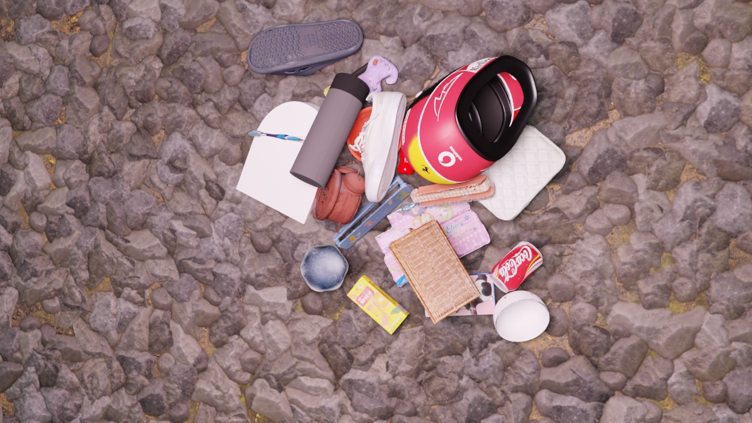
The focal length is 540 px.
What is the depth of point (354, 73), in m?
1.24
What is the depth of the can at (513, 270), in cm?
113.0
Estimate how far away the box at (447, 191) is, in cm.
114.4
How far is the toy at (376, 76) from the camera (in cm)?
122.0
